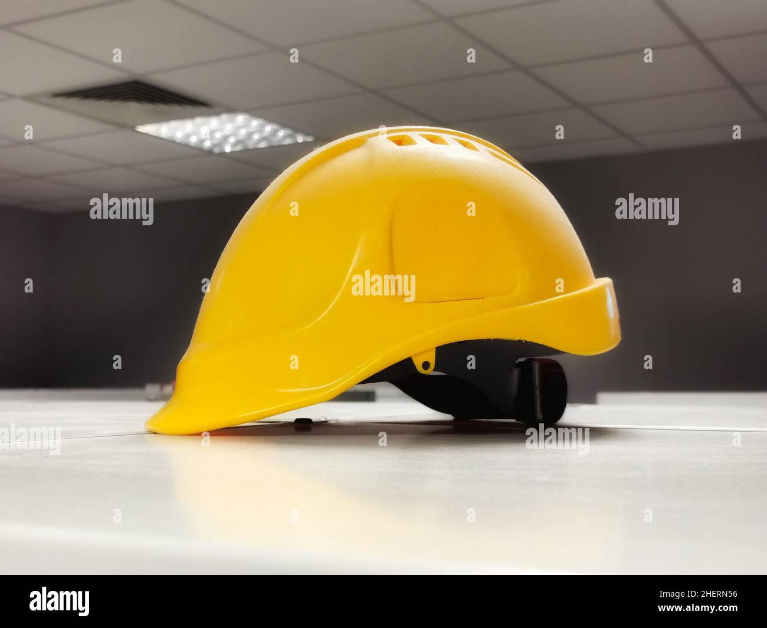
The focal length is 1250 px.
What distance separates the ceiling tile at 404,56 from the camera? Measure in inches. 177 inches
